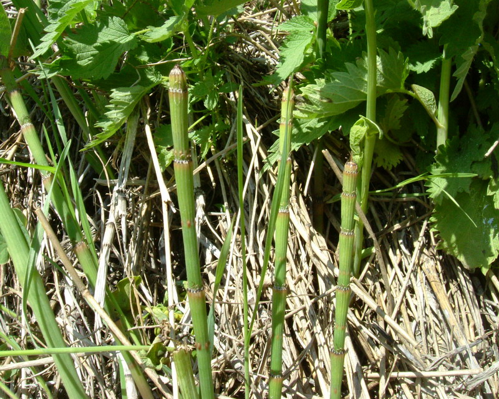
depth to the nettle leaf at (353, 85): 48.6 centimeters
